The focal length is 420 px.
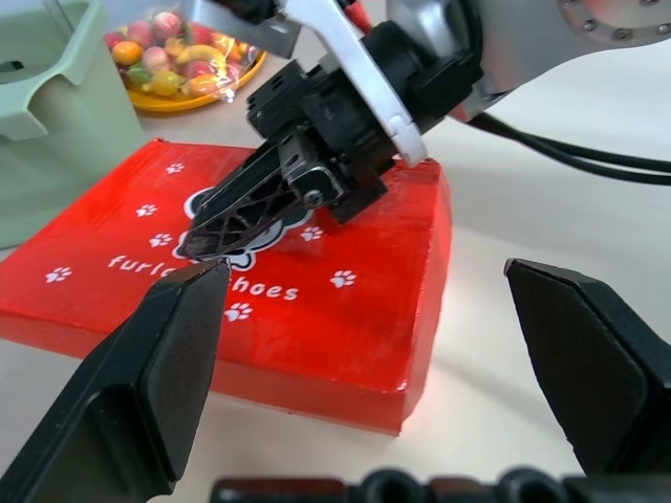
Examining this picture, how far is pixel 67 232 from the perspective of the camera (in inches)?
8.08

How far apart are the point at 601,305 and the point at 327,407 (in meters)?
0.115

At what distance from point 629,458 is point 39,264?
22.4cm

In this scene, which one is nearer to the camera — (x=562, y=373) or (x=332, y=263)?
(x=562, y=373)

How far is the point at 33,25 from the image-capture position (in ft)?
1.011

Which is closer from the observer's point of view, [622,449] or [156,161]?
[622,449]

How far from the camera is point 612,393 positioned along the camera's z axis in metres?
0.066

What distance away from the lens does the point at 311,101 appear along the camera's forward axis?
15.4 centimetres

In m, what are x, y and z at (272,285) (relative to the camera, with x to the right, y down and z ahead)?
(-0.026, 0.014, 0.177)

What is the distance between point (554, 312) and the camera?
8.4 centimetres

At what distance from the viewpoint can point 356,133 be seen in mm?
153

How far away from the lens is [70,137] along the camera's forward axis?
27.8cm

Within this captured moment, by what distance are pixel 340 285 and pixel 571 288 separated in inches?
4.14

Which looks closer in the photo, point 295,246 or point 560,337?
point 560,337

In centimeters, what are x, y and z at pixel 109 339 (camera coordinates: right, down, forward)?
(-3.6, 1.4, 6.6)

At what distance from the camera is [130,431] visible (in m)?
0.062

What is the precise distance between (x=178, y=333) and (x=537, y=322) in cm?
7.5

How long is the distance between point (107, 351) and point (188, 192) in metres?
0.186

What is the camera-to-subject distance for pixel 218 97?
43.5 cm

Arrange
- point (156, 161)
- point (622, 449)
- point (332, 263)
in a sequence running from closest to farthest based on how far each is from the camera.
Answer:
point (622, 449) < point (332, 263) < point (156, 161)

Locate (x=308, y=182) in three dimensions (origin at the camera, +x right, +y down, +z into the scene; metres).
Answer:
(-0.009, -0.026, 0.152)

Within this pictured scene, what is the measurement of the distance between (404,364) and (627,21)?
0.135m

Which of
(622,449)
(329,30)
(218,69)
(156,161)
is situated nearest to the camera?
(622,449)
